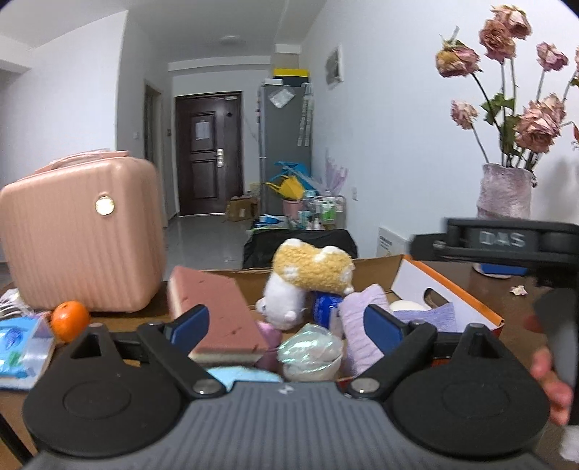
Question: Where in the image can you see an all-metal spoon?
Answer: I can't answer that: there isn't an all-metal spoon in the photo.

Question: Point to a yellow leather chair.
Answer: This photo doesn't show any yellow leather chair.

